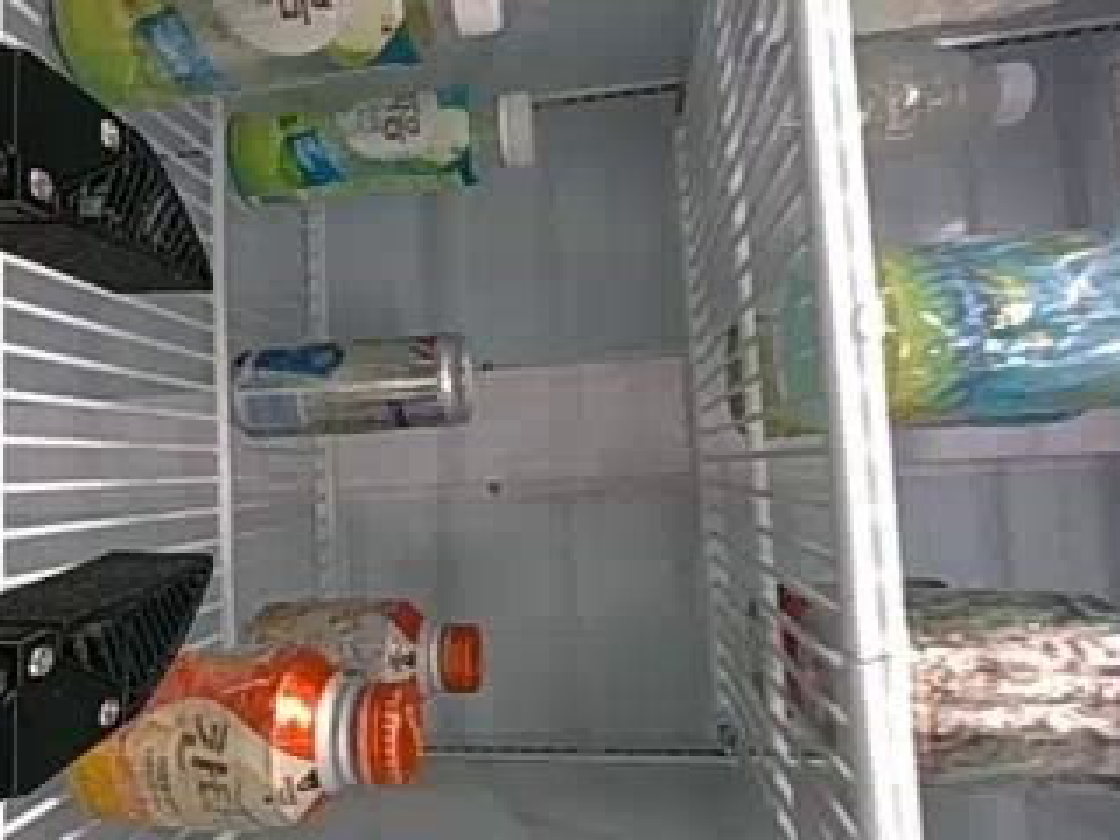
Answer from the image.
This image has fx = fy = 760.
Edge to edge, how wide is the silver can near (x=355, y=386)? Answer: 4.9 cm
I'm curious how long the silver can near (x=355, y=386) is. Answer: 13.4 cm
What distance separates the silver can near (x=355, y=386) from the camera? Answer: 41.5 cm
